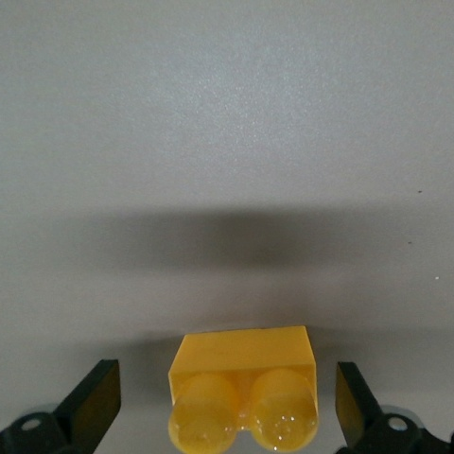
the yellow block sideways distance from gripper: right: 0.7 centimeters
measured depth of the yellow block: 15.4 centimeters
